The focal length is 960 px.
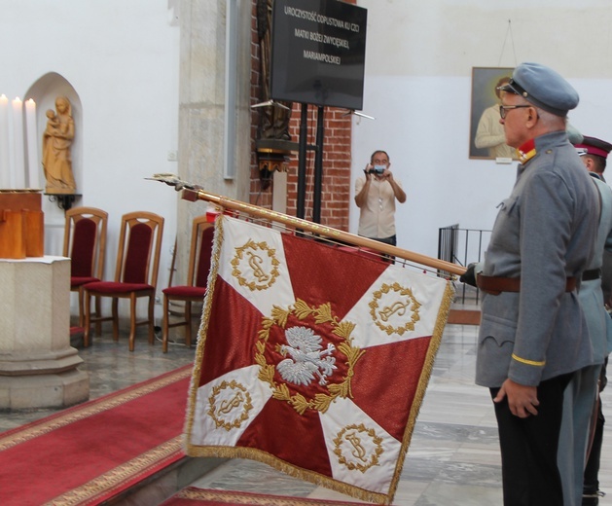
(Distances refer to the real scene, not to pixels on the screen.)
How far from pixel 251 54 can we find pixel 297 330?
4.61 m

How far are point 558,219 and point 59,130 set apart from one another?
242 inches

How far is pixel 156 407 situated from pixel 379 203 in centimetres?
503

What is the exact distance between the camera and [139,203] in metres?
7.68

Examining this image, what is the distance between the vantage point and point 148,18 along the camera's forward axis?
7445 millimetres

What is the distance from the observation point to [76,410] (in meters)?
5.00

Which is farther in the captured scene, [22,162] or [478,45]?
[478,45]

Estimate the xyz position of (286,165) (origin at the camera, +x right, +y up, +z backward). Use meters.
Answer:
(-0.17, 0.74, -8.19)

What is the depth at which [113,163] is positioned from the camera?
304 inches

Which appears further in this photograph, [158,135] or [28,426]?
[158,135]

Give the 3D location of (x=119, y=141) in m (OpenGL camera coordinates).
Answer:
(-1.50, 0.89, -7.67)

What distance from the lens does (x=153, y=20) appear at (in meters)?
7.43

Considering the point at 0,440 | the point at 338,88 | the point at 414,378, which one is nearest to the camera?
the point at 414,378

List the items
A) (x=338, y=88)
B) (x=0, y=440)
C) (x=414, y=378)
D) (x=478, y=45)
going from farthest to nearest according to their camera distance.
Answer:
(x=478, y=45)
(x=338, y=88)
(x=0, y=440)
(x=414, y=378)

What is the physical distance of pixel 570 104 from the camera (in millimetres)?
2596

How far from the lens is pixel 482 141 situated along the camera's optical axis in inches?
459

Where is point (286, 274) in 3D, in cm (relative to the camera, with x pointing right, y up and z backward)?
(-7, -8, -344)

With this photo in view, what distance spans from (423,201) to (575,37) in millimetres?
2645

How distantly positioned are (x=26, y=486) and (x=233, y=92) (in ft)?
14.0

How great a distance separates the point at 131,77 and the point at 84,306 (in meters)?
1.84

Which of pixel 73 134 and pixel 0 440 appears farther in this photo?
pixel 73 134

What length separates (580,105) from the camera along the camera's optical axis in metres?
11.4

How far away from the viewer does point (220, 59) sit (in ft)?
23.8
